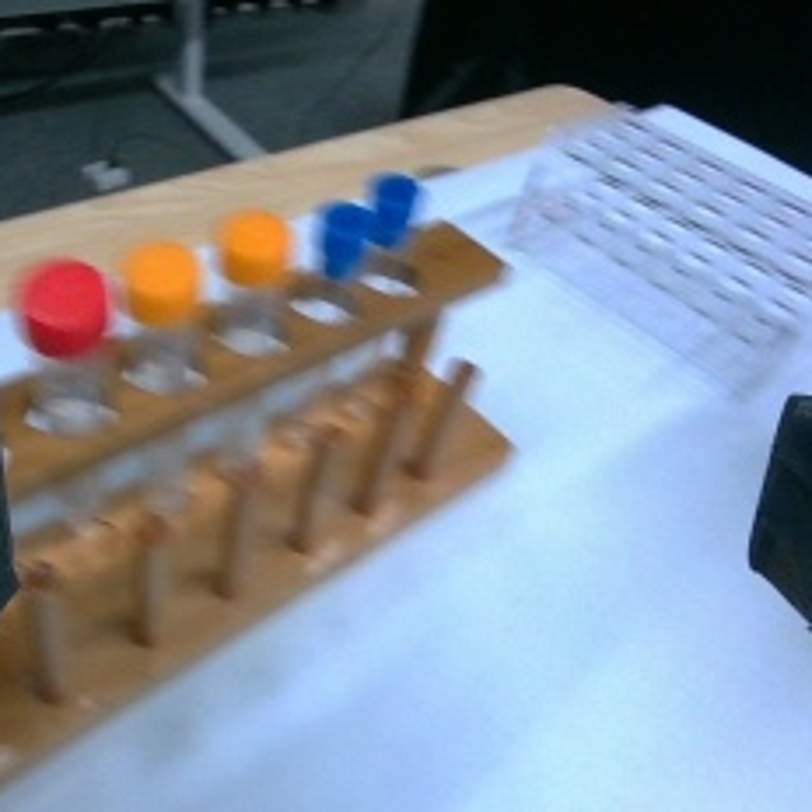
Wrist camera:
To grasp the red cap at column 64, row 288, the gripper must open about two centimetres.
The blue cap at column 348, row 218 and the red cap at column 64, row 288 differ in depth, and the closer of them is the red cap.
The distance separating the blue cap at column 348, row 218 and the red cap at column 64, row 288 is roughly nine centimetres.
